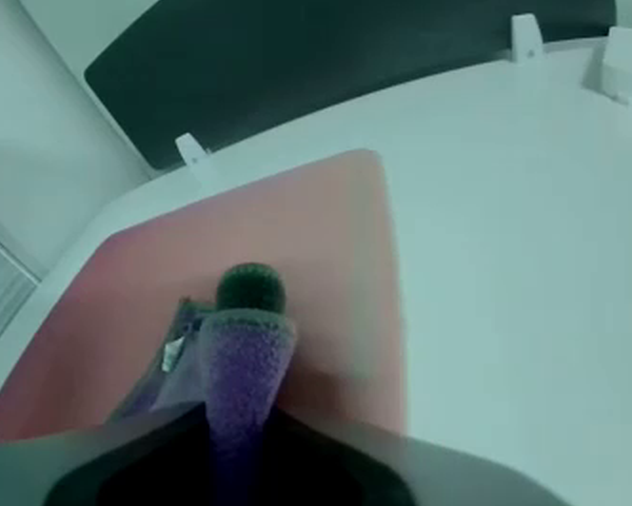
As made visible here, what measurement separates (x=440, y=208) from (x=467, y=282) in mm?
68

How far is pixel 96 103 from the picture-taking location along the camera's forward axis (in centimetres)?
62.3

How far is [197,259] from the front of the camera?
0.266 m

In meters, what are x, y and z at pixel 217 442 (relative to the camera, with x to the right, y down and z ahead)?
(-0.031, 0.066, 0.084)

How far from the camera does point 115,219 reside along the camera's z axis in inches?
19.10

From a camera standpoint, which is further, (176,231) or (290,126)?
(290,126)

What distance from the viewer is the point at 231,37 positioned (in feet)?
1.129

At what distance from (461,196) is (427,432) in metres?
0.164

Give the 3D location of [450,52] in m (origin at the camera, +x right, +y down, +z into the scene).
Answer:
(0.194, -0.269, 0.351)

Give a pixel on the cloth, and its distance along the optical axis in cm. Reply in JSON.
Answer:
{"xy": [233, 396], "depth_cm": 8.4}

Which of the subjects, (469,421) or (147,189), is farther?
(147,189)

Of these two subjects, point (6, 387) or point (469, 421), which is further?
point (6, 387)

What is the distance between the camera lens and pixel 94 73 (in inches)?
14.13

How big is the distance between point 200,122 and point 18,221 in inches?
18.17

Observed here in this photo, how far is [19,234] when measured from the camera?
410 millimetres

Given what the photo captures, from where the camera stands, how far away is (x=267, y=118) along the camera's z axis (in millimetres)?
443

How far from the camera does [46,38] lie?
0.464 meters

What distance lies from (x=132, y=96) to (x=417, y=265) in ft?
1.682
